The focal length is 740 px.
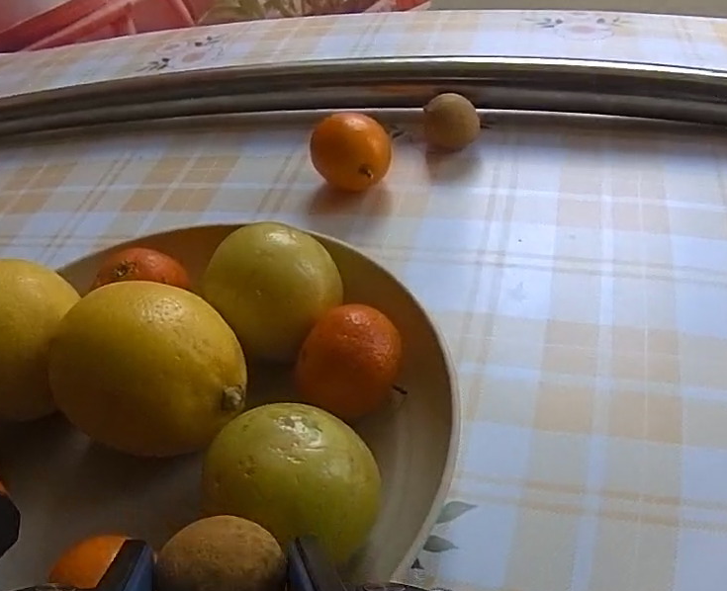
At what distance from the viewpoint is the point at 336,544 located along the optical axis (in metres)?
0.174

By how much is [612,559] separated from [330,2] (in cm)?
107.5

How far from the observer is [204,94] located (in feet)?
1.320

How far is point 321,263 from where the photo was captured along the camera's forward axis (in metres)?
0.238

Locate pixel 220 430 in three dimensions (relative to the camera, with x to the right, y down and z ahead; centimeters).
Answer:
(-3.7, 3.5, 18.9)

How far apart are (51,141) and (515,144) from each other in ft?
0.943

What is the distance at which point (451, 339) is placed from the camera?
0.260m

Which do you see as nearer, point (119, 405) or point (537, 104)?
point (119, 405)

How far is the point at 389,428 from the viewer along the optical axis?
0.219 metres

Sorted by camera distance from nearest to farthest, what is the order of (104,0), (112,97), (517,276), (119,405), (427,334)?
(119,405)
(427,334)
(517,276)
(112,97)
(104,0)

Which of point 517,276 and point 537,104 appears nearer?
point 517,276

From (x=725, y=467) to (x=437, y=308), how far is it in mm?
119

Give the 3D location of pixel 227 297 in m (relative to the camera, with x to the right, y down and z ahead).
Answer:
(-0.044, 0.001, 0.236)

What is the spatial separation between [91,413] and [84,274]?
90mm

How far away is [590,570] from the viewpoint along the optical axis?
7.37 inches

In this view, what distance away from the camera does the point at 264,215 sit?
334mm

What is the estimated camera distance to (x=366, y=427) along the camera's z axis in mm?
222

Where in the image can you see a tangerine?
(97,557)
